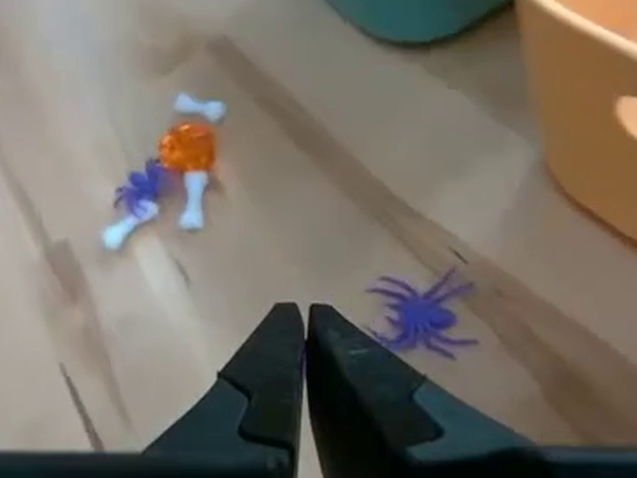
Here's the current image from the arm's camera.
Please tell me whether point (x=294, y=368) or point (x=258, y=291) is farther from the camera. Point (x=258, y=291) is deeper.
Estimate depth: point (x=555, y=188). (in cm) 18.7cm or so.
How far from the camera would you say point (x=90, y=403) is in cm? Around 18.6cm.
